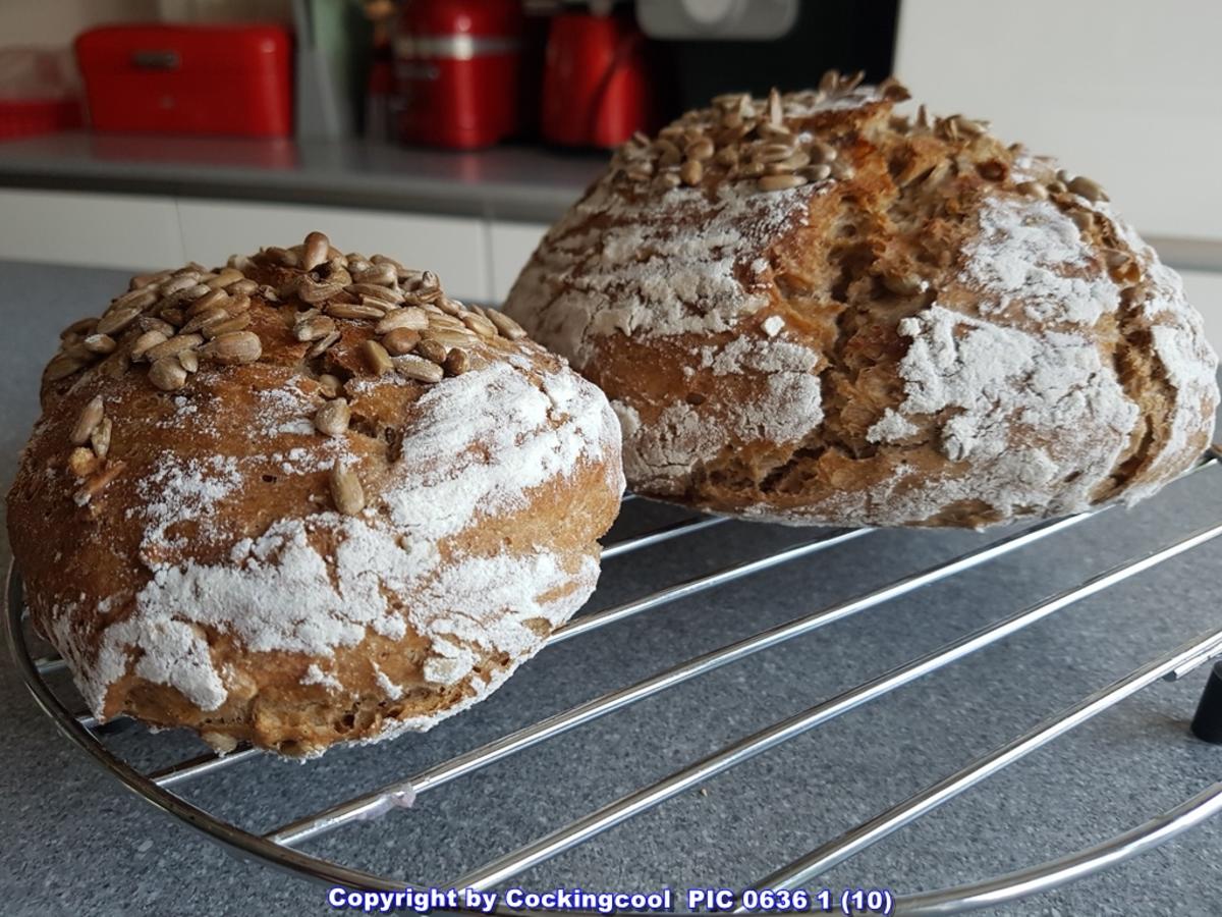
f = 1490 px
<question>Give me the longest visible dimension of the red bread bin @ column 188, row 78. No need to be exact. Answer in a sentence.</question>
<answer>That's around 35 cm.</answer>
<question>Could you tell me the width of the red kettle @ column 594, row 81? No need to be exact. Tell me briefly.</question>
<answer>Something like 20 cm.</answer>
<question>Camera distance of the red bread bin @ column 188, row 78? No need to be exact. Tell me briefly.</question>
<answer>Close to 250 cm.</answer>
